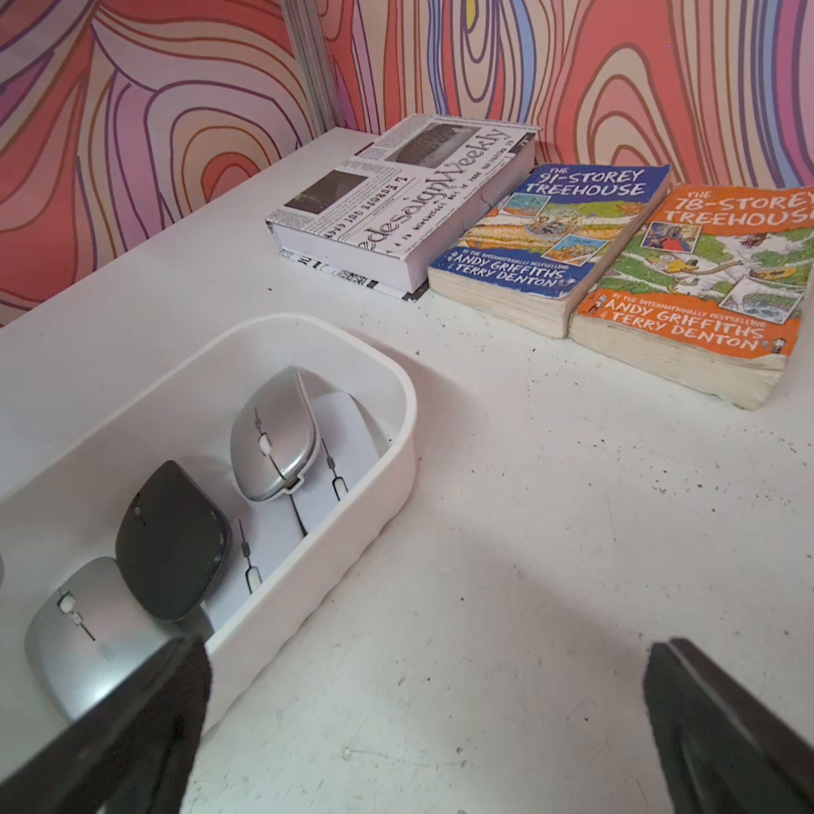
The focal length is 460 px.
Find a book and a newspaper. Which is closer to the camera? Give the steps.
Book: pixel (695, 309), depth: about 31.0 cm
Newspaper: pixel (397, 190), depth: about 45.4 cm
Depths: 31.0 < 45.4
Closer to the camera: book
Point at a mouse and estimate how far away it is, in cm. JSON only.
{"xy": [93, 634], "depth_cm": 24.0}
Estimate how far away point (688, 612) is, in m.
0.225
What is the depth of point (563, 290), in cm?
33.2
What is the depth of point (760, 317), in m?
0.294
